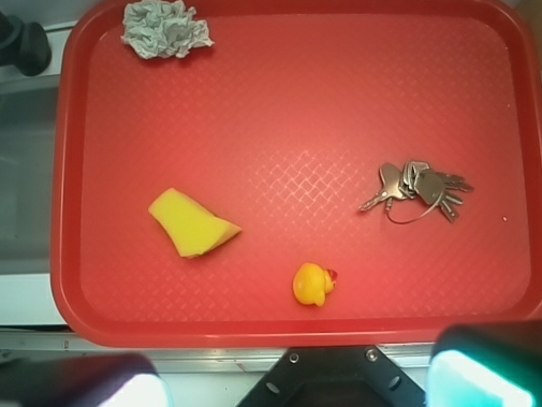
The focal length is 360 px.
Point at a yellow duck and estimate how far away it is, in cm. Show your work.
Location: (312, 281)
Edges: (306, 304), (320, 266)
Size in the image = sqrt((320 - 306)^2 + (304 - 266)^2) = 40 px
True size ≈ 3.0 cm
Depth = focal length * true size / size in the image = 360 * 3.0 / 40 = 27.0 cm
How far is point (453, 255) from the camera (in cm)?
28.8
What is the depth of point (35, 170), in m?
0.294
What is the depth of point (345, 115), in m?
0.293
